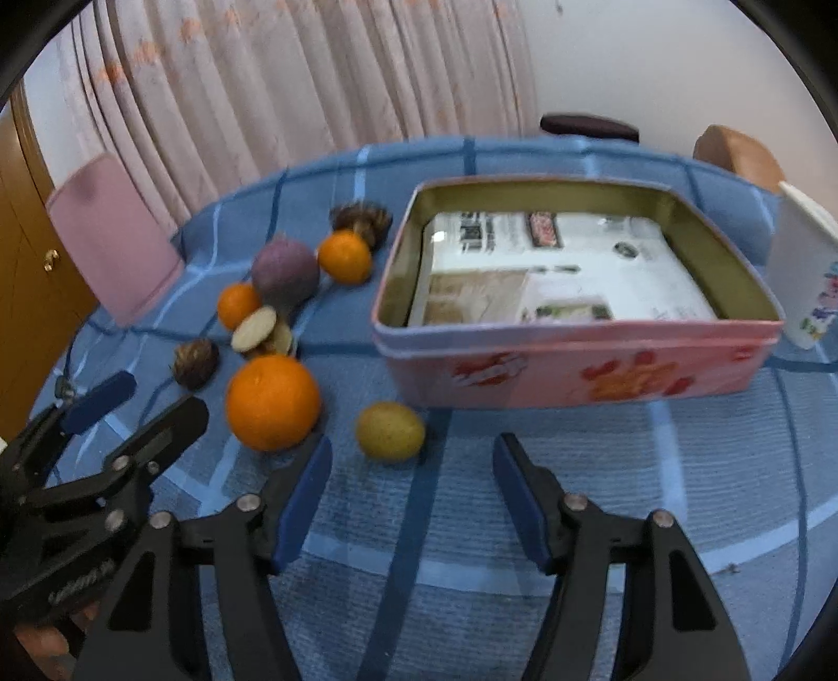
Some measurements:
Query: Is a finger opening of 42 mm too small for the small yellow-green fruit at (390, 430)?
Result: Nope
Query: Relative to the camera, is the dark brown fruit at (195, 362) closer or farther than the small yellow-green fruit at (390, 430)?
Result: farther
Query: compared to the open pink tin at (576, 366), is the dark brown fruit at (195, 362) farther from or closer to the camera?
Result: farther
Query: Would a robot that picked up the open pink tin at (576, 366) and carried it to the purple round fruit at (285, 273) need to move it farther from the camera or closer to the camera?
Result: farther
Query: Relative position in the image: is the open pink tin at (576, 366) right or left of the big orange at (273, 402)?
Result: right
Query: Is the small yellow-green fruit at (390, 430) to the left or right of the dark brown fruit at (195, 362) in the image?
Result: right
